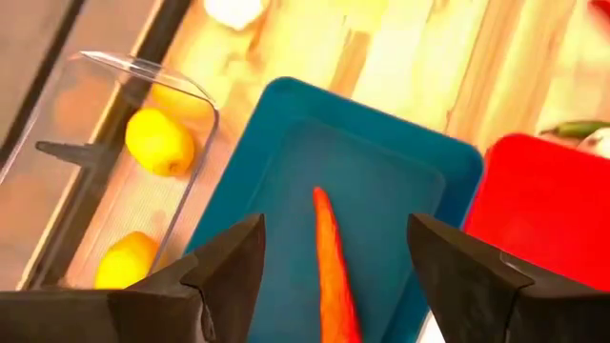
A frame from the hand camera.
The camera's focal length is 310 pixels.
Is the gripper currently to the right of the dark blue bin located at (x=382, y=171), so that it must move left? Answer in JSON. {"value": false}
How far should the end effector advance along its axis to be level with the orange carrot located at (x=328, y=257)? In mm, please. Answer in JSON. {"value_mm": 133}
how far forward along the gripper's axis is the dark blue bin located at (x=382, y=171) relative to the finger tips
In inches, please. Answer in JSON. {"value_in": 7.4}
